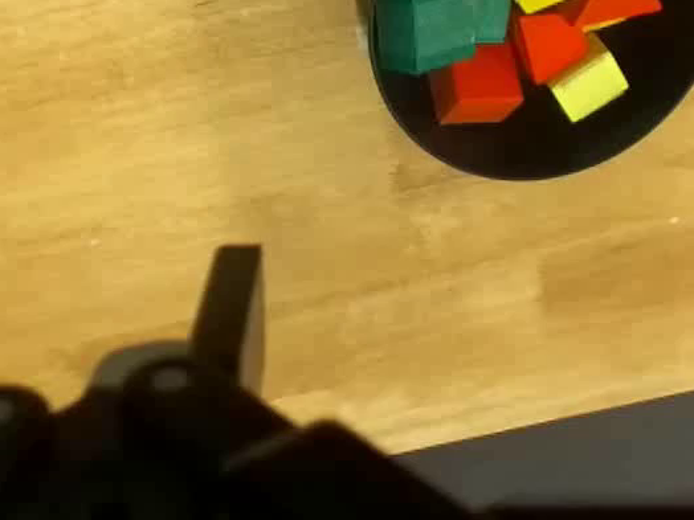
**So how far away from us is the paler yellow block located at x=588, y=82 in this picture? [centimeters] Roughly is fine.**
49 cm

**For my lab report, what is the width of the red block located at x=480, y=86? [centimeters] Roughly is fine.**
4 cm

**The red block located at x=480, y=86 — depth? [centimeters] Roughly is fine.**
49 cm

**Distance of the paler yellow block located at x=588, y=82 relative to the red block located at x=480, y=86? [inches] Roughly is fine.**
2 in

